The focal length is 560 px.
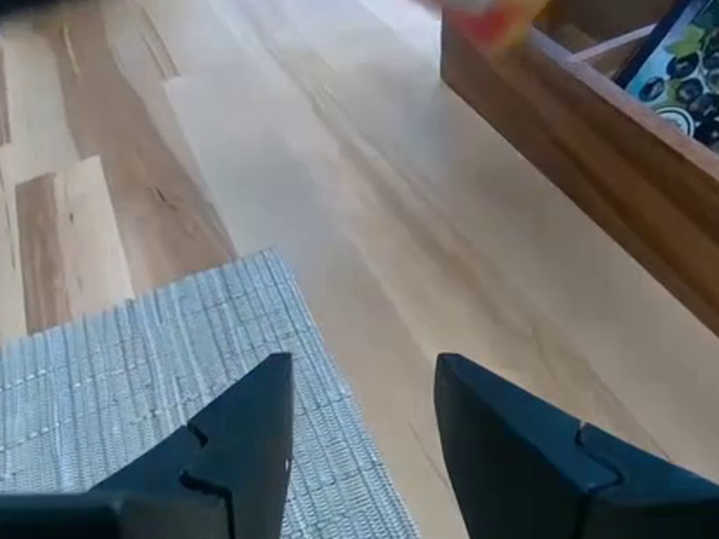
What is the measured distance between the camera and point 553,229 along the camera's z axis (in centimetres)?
22.3

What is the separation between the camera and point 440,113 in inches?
10.89

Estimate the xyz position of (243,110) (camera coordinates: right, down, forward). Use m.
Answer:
(-0.062, -0.084, 0.294)

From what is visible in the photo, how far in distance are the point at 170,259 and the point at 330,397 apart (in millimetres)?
95

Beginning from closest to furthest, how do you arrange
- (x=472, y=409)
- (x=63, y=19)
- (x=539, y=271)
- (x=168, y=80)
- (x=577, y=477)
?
(x=577, y=477), (x=472, y=409), (x=539, y=271), (x=168, y=80), (x=63, y=19)

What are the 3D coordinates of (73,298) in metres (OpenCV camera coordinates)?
(-0.116, 0.012, 0.219)

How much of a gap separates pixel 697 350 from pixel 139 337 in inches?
7.52

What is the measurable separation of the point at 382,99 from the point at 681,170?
15.1 cm

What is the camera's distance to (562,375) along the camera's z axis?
0.18 metres

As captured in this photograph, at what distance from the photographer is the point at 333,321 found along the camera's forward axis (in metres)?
0.20

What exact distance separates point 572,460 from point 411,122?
228 millimetres

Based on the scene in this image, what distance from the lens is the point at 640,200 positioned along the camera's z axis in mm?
199

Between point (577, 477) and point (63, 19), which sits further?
point (63, 19)

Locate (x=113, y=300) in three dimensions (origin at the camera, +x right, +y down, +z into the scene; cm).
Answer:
(-9.8, 1.2, 21.7)

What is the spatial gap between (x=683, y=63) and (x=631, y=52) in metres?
0.02

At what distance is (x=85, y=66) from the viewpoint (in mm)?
339

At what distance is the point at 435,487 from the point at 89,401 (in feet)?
0.39

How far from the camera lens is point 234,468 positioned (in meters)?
0.06

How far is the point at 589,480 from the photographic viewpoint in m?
0.06

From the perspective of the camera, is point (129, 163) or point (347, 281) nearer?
point (347, 281)

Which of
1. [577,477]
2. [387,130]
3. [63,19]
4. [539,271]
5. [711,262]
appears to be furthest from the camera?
[63,19]

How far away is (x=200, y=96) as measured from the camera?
1.004ft

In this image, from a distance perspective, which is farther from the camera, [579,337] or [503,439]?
[579,337]
